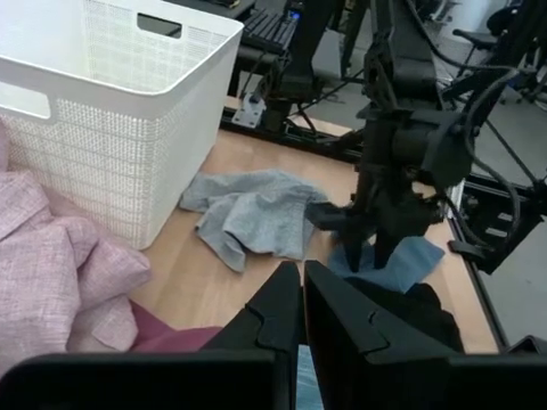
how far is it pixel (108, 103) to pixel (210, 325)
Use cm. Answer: 24.6 cm
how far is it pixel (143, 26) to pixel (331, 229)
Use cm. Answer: 49.2 cm
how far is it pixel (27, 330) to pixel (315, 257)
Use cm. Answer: 35.3 cm
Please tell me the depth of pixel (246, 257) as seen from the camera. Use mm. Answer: 490 mm
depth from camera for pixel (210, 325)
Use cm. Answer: 39.8 cm
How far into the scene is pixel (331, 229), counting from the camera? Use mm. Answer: 446 mm
